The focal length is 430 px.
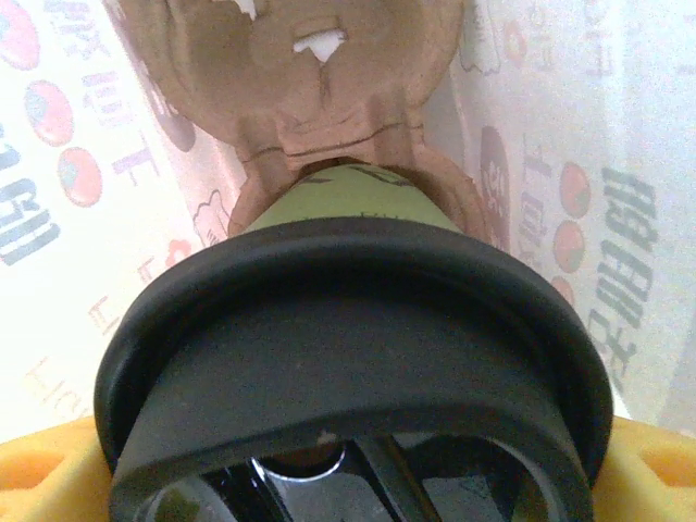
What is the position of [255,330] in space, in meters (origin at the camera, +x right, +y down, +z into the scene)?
(-0.013, 0.009, 0.061)

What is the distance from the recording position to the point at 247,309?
0.064m

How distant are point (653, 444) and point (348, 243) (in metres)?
0.062

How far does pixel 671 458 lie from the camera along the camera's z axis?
2.73 inches

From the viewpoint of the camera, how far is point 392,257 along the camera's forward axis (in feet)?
0.201

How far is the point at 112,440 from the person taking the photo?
7.5cm

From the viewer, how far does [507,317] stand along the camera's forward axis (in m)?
0.067

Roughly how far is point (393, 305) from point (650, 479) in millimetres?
46

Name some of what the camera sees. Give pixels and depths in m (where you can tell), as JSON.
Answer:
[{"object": "brown pulp cup carrier", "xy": [294, 76]}, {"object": "takeout coffee", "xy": [348, 326], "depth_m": 0.058}]

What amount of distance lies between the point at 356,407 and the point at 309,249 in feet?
0.075

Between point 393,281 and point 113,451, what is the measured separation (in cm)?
5.7

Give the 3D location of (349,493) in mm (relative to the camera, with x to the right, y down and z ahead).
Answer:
(0, 41, 76)

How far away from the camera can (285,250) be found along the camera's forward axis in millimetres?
61

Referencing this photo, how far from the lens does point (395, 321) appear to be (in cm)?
5.9

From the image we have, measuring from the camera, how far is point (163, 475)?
0.176 ft
